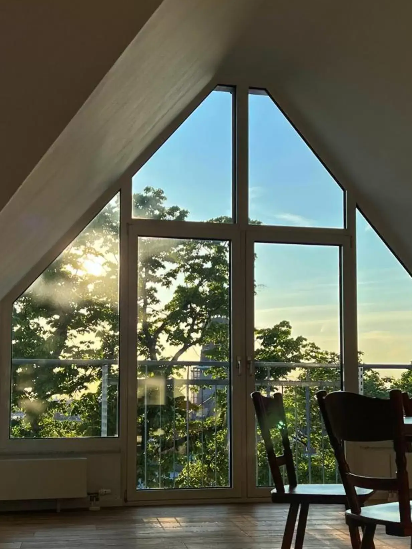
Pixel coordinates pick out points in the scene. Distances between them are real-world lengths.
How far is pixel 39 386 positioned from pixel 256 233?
83.4 inches

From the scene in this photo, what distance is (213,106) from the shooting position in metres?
5.61

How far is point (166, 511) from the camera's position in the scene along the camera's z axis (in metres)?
4.62

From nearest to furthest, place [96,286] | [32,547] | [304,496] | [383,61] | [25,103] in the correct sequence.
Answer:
[25,103]
[304,496]
[32,547]
[383,61]
[96,286]

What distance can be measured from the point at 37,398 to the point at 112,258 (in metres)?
1.22

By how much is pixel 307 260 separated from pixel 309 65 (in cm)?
153

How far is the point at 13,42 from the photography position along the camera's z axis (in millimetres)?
1938

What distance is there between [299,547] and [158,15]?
212 cm

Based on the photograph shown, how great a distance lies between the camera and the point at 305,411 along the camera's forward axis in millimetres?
5399

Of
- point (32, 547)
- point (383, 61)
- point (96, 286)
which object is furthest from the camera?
point (96, 286)

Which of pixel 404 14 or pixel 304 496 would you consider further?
pixel 404 14

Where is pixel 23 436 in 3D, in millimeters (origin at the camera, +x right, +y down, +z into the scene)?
(-1361, 1205, 4769)

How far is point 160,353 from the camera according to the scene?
16.9 ft

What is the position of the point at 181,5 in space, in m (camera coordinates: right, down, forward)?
(-0.09, -1.00, 2.57)

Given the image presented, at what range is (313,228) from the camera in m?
5.59

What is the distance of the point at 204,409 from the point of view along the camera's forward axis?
5.15m

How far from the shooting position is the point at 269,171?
5.61 m

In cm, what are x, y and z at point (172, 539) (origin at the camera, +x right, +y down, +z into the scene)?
(-19, 154, 369)

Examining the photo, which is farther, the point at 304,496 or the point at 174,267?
the point at 174,267

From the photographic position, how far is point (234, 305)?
5317 millimetres

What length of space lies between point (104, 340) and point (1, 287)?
3.12ft

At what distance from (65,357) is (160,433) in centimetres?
95
